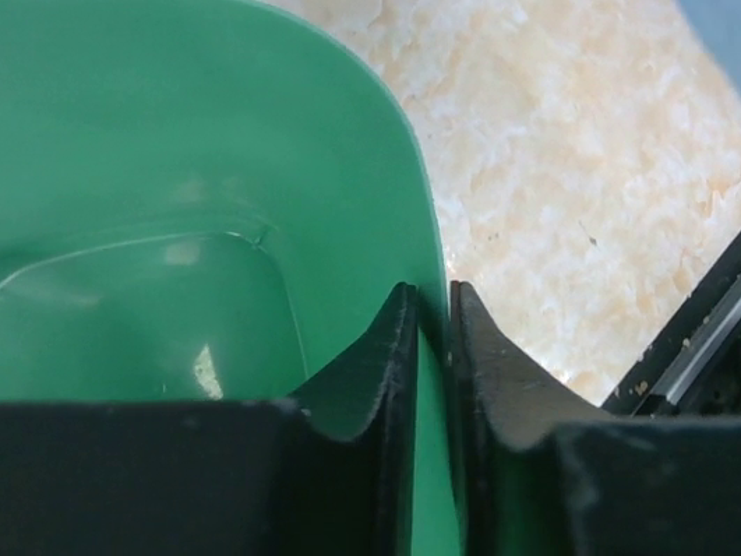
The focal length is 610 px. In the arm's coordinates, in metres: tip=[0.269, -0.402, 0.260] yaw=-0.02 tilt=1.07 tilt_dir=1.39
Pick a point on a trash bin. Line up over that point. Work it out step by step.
Trash bin: at (134, 224)
Spot straight below the gripper: (323, 316)
Offset right in the image ~ -0.103 m
Offset up in the image ~ 0.044 m
Image right, in the arm's axes = (cos(yaw), sin(yaw)) = (cos(-0.02), sin(-0.02)) = (1.000, -0.020)
Image up, in the arm's axes = (-sin(yaw), cos(yaw)) = (0.020, 1.000)
Move = offset right * image right + offset up * image up = -0.103 * (1.000, -0.020) + 0.044 * (0.020, 1.000) = (-0.102, 0.046) m
Goal = tip + move = (0.269, -0.402) + (-0.102, 0.046) = (0.167, -0.356) m
Length of the move = sqrt((-0.102)**2 + 0.046**2) = 0.112 m
Lined up already (within 0.02 m)? 0.112 >= 0.02, so no
